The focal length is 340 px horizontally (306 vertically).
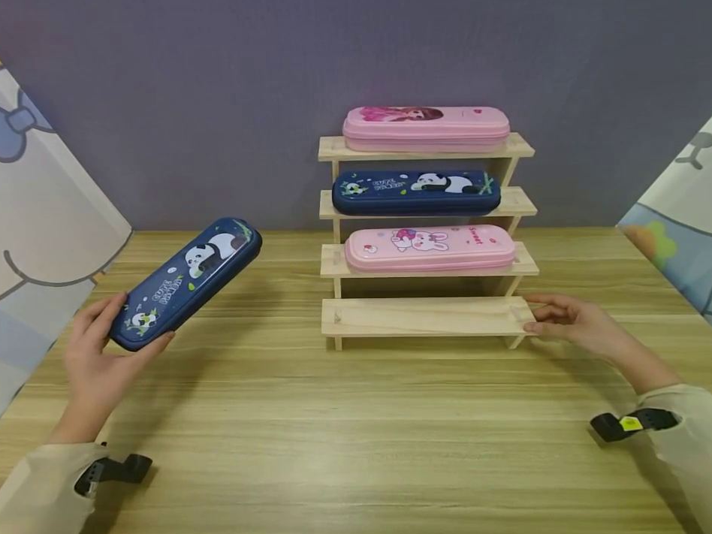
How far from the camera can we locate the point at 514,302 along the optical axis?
1.635ft

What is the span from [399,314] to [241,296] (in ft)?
0.887

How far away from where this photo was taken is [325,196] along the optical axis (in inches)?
19.07

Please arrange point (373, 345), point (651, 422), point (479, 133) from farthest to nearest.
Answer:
point (373, 345), point (479, 133), point (651, 422)

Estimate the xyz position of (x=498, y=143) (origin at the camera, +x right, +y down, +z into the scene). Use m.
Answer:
(0.191, -0.183, 0.463)

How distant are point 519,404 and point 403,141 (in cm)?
40.9

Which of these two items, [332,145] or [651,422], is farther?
[332,145]

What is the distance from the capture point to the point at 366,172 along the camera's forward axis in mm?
464

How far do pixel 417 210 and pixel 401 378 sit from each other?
25.2cm

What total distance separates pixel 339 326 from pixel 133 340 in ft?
0.809

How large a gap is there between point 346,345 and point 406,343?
0.290ft

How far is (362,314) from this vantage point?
1.580ft

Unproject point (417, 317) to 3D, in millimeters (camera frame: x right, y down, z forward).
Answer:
(85, 79, 479)

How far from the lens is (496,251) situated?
44.1cm

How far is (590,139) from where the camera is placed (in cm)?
54.3

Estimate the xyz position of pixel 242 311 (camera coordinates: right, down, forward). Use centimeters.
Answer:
(-18.5, 8.1, 54.4)

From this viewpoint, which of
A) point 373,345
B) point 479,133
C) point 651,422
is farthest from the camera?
point 373,345

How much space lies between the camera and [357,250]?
1.443ft

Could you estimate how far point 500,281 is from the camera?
1.731 feet

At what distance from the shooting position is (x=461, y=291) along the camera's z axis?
0.545 meters

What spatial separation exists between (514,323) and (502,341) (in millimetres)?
51

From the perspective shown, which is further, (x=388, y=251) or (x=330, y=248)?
(x=330, y=248)

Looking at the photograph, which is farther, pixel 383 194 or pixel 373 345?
pixel 373 345
